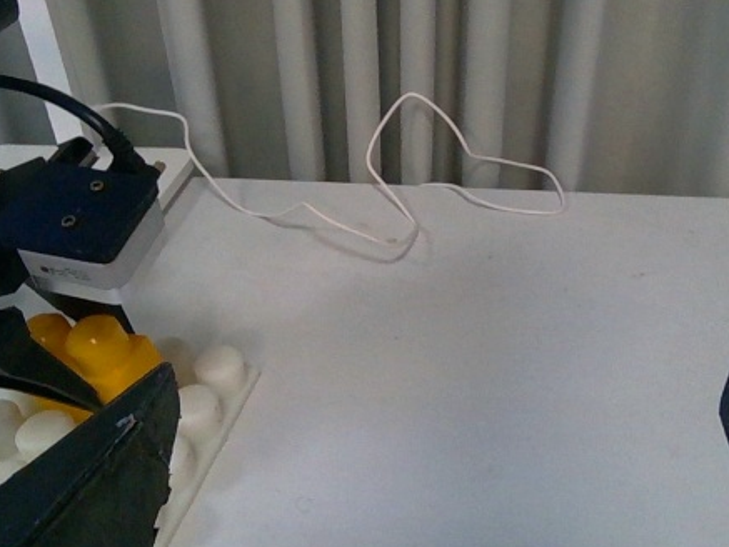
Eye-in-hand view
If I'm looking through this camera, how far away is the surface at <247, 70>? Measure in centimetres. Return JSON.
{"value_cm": 60.8}
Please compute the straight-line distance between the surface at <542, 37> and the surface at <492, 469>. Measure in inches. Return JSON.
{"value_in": 14.9}
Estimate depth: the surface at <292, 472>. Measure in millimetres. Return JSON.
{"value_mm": 336}
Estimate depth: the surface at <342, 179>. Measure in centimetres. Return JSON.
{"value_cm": 63.2}
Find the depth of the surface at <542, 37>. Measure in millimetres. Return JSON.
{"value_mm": 549}
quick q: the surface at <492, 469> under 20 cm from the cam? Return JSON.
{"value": false}
